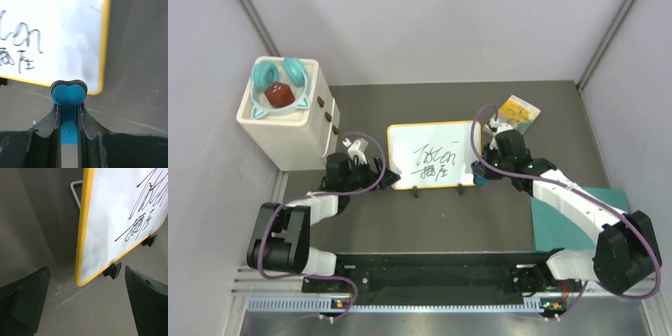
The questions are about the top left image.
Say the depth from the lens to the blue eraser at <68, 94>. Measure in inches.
approximately 5.0 inches
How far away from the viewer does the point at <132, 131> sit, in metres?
approximately 0.244 metres
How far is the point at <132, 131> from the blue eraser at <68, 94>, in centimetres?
approximately 16.9 centimetres
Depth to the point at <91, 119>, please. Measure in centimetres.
approximately 9.9 centimetres
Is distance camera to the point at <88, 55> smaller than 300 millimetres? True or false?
true
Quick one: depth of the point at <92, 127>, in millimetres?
approximately 86 millimetres
